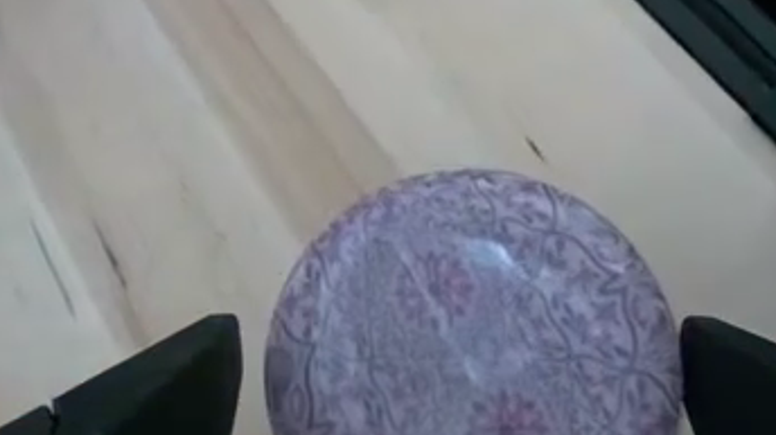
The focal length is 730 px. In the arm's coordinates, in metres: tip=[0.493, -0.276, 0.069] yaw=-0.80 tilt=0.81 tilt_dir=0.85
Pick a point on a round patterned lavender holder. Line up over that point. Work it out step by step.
Round patterned lavender holder: at (470, 370)
Going straight down, the gripper lands at: (464, 346)
Gap right in the image ≈ 0.001 m
Gap up in the image ≈ -0.005 m
Image right, in the arm's axes = (cos(yaw), sin(yaw)) = (cos(-0.80), sin(-0.80)) = (0.697, -0.717)
Image up, in the arm's axes = (-sin(yaw), cos(yaw)) = (0.717, 0.697)
Move = gap right × image right + gap up × image up = 0.001 × (0.697, -0.717) + (-0.005) × (0.717, 0.697) = (-0.003, -0.004) m
Goal = tip + move = (0.493, -0.276) + (-0.003, -0.004) = (0.490, -0.280) m
Distance to move = √((-0.003)² + (-0.004)²) = 0.005 m
Already lined up (within 0.02 m)? 0.005 < 0.02, so yes
